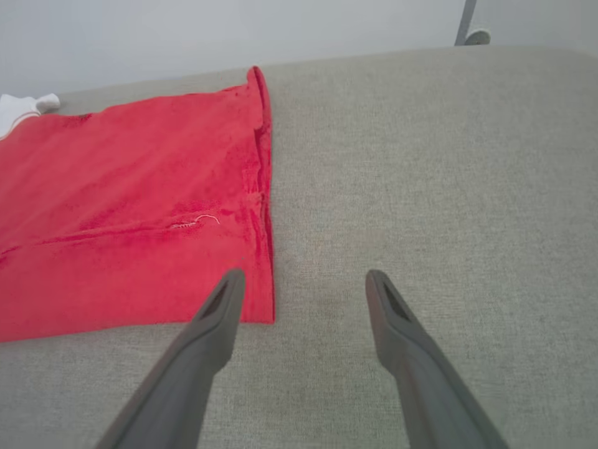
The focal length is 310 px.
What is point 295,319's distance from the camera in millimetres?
201

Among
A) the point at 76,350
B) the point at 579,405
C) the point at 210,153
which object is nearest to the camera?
the point at 579,405

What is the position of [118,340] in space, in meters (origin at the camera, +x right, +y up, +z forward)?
(-0.125, -0.080, 0.210)

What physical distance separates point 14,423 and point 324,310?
0.734 ft

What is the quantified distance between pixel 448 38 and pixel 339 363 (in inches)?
21.96

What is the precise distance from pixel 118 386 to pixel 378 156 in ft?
0.833

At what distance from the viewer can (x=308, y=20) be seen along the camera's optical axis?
48.2 cm

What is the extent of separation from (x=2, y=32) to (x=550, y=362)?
787 mm

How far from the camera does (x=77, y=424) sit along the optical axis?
0.629 feet

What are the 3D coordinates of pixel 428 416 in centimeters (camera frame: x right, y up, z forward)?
(2.6, -3.9, 6.2)

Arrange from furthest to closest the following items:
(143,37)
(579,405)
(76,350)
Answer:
(143,37)
(76,350)
(579,405)

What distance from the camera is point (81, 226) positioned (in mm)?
252

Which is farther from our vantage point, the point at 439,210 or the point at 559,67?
the point at 559,67

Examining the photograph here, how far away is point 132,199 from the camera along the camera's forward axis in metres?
0.260

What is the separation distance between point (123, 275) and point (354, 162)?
20.1 cm

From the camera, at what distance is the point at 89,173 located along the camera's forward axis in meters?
0.283

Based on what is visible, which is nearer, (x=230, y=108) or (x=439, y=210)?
(x=439, y=210)

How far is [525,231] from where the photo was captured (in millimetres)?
212

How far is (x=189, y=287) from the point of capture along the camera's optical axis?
216 mm

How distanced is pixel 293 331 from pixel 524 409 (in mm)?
136

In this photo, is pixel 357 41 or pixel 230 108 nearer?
pixel 230 108

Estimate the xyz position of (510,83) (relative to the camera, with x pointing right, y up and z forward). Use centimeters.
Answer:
(21.0, 14.0, 29.7)

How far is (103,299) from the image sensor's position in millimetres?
221
